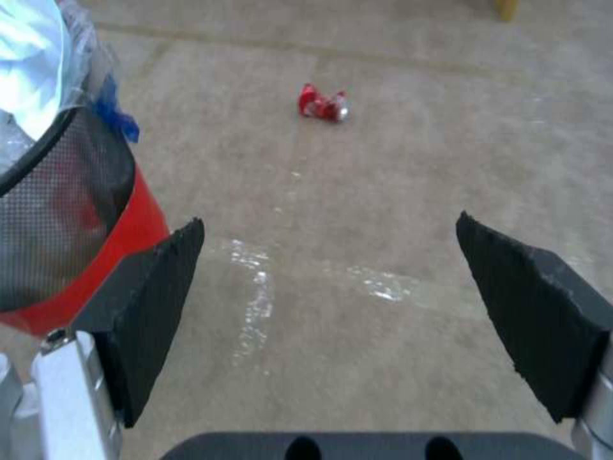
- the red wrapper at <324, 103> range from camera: 75.9 cm.
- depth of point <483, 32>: 102.1 cm.
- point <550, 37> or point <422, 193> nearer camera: Point <422, 193>.
